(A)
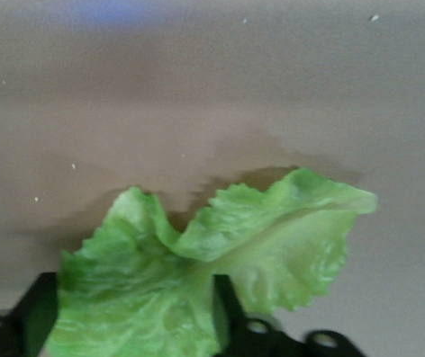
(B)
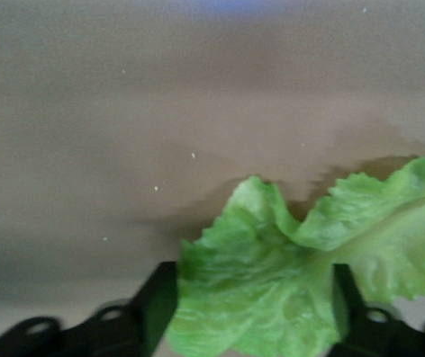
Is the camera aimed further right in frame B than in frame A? no
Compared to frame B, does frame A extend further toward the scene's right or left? right
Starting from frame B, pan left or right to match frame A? right
